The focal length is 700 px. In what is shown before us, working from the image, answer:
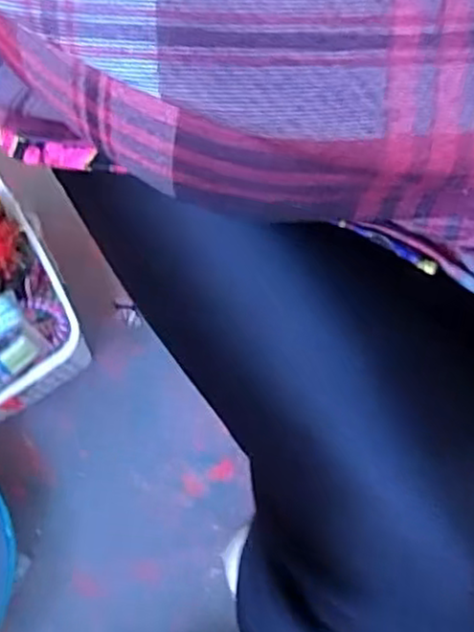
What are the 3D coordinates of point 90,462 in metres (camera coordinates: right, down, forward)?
(-0.147, 0.147, 0.709)

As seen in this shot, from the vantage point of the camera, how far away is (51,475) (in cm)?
70.5

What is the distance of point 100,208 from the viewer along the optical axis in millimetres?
349

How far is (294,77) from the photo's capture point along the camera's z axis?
0.157m

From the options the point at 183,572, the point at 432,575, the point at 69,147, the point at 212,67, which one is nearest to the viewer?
the point at 212,67

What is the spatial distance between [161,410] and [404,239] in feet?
1.613

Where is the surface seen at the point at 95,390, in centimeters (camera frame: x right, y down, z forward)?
(-14.5, 7.7, 72.6)

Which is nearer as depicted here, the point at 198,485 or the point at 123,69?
the point at 123,69

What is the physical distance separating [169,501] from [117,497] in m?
0.054

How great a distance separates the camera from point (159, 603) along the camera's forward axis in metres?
0.658

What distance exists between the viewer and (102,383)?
728mm

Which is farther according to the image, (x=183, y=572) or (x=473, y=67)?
(x=183, y=572)

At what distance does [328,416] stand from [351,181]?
100 millimetres

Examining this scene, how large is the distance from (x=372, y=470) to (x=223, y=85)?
0.142 metres

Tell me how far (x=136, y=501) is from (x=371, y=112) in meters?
0.596

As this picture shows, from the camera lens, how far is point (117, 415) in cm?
72.1

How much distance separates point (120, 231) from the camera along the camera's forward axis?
336mm

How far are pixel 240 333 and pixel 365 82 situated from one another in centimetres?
14.1

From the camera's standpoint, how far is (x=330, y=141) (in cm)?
16.4

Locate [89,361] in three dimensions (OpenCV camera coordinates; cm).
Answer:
(-15.2, 4.7, 73.0)

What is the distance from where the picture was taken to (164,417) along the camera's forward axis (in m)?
0.714

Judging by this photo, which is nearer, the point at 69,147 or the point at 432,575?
the point at 432,575

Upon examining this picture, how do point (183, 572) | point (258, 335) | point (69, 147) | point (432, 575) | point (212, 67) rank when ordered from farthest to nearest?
point (183, 572) > point (69, 147) > point (258, 335) > point (432, 575) > point (212, 67)
